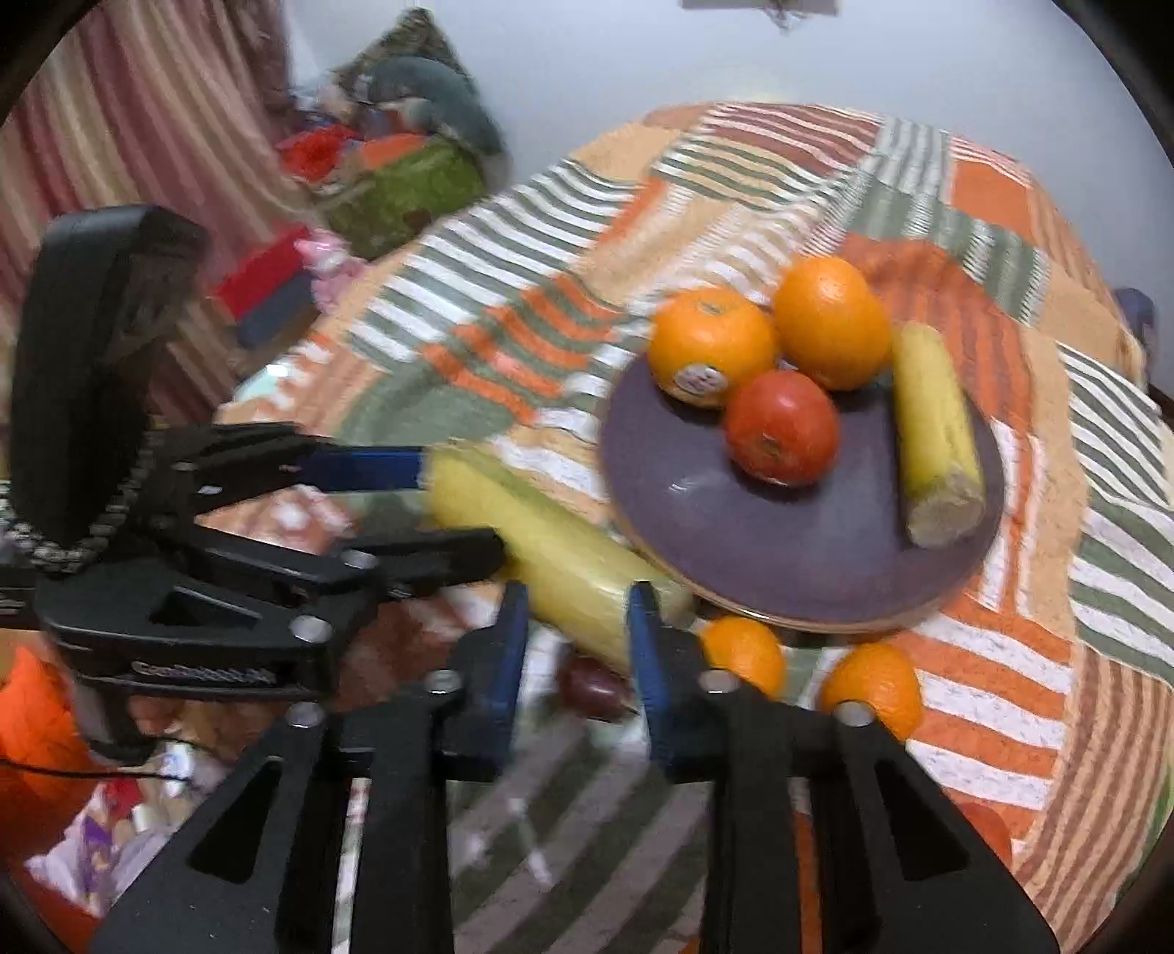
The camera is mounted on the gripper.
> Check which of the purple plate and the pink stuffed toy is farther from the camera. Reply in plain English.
The pink stuffed toy is further away.
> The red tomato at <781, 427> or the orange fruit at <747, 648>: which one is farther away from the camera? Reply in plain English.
That's the red tomato.
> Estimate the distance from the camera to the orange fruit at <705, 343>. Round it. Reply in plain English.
About 7 inches.
